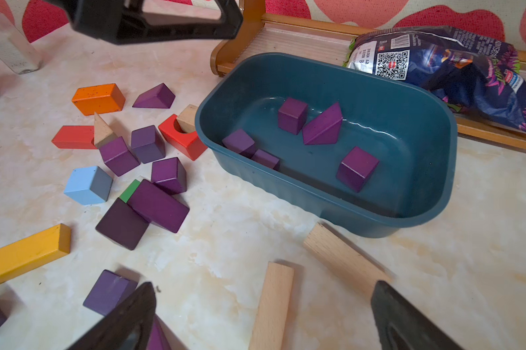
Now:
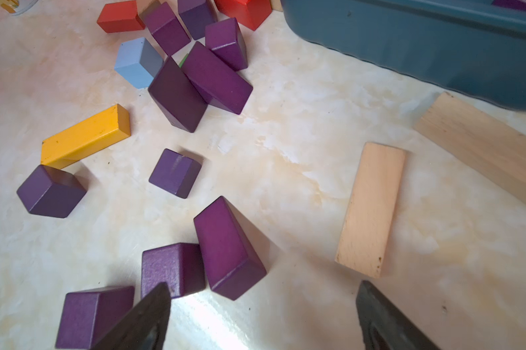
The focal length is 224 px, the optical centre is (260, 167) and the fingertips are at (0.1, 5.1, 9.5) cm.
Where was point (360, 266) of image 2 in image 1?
out of view
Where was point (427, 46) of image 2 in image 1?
[300, 197]
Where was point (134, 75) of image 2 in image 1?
[82, 197]
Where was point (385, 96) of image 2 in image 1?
[285, 220]
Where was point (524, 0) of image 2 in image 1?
[352, 169]
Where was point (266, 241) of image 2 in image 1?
out of view
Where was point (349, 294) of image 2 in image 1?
out of view
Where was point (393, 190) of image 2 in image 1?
[286, 302]
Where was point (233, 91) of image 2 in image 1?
[172, 215]
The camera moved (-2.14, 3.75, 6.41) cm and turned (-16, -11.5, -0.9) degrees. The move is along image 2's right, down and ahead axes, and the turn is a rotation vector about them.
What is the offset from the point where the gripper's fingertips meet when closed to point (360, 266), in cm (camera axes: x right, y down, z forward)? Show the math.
Same point in image 1: out of view, so can't triangulate
Depth ≈ 12.7 cm
Right of the camera ≈ 5.6 cm
Down from the camera ≈ 5.2 cm
From the fingertips = (right, down, depth) − fingertips = (5.6, 5.2, 12.7) − (0.1, 5.1, 9.5) = (5.5, 0.1, 3.2) cm
Would the fingertips close on that exact spot? no
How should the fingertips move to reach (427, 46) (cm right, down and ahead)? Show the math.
Same point in image 1: (300, 197)
Lens distortion: small, but non-square pixels can throw off triangulation
Depth ≈ 13.7 cm
Right of the camera ≈ 10.2 cm
Down from the camera ≈ -6.9 cm
From the fingertips = (right, down, depth) − fingertips = (10.2, -6.9, 13.7) − (0.1, 5.1, 9.5) = (10.1, -12.0, 4.2) cm
Would the fingertips close on that exact spot? no
